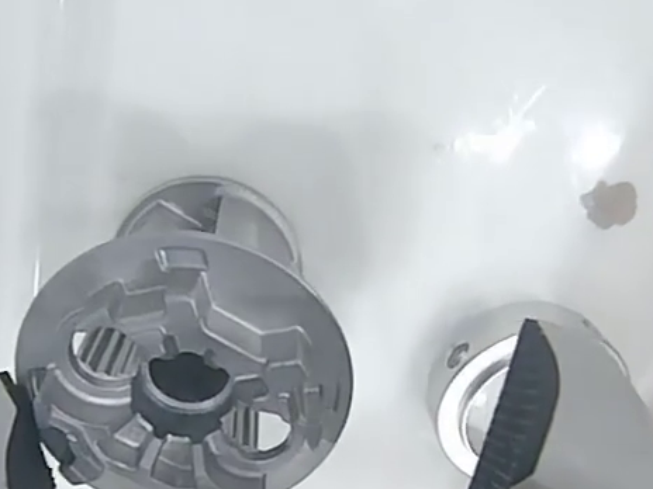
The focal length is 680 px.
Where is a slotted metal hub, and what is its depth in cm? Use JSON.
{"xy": [185, 371], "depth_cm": 11.6}
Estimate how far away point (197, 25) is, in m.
0.143
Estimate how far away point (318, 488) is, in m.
0.209
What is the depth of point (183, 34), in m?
0.144
